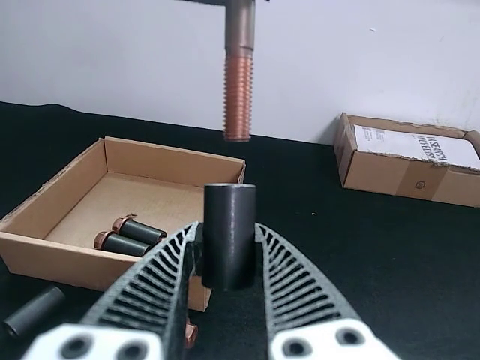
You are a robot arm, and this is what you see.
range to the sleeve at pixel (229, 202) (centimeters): 12.0
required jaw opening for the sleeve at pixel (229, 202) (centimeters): 1.9
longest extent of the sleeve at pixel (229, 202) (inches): 1.5
